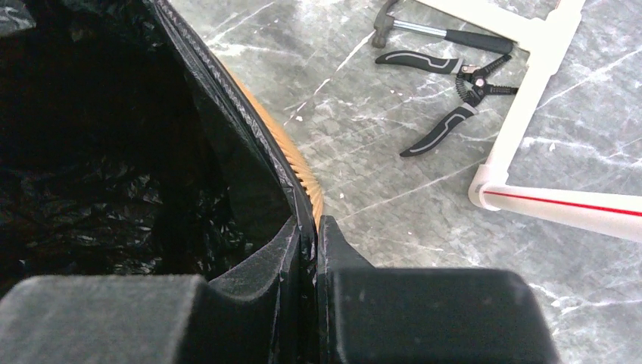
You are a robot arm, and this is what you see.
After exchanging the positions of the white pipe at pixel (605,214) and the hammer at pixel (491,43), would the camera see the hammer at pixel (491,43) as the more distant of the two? No.
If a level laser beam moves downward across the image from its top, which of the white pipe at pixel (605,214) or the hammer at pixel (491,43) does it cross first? The hammer.
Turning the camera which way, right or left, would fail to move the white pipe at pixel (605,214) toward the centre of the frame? Left.
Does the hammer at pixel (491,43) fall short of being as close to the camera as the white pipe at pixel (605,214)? Yes.
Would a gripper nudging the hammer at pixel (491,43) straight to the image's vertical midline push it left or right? Left.
